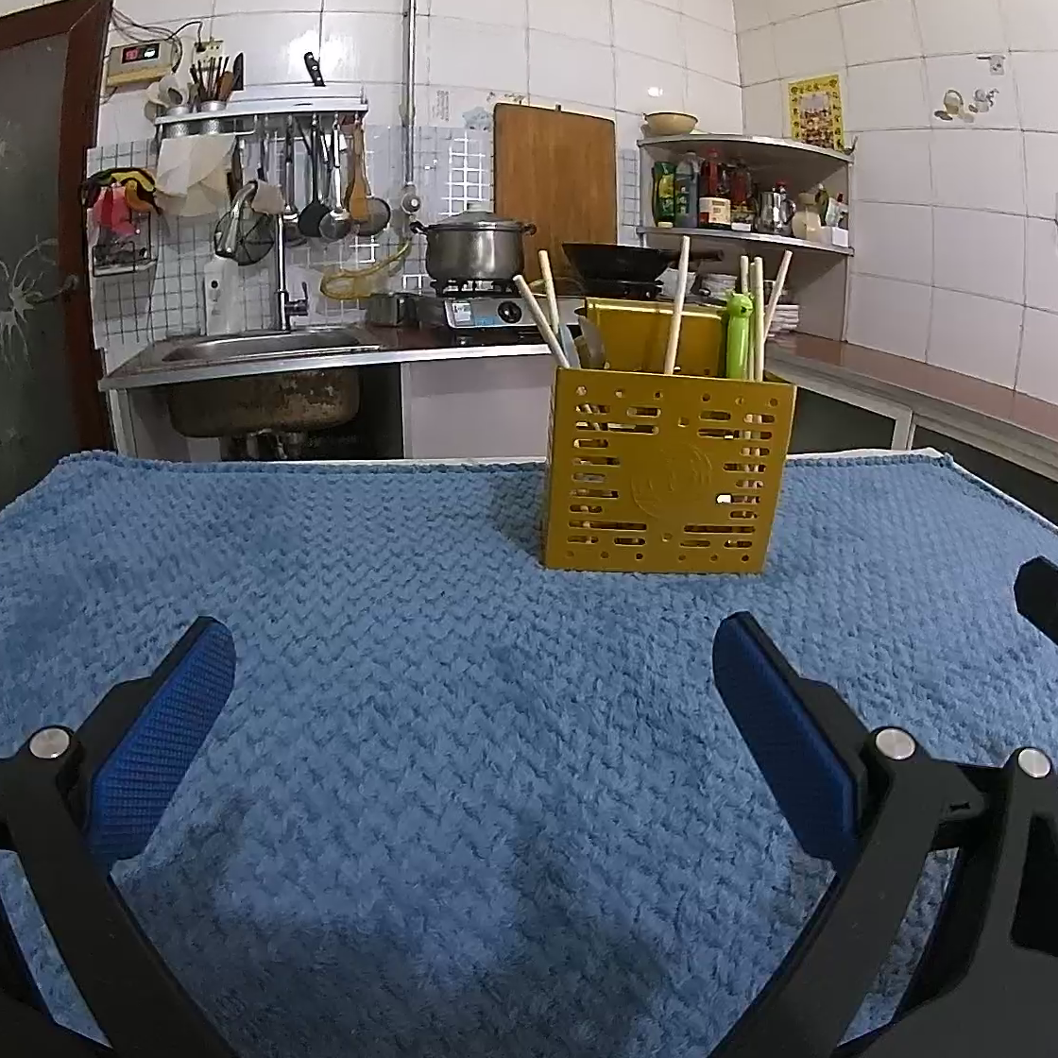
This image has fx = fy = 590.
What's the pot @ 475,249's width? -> 0.24 m
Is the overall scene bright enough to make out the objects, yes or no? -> Yes
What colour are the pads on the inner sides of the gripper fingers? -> The gripper pads are blue.
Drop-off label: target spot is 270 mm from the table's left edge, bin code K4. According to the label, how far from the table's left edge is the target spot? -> 270 mm
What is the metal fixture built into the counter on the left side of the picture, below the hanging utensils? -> Sink
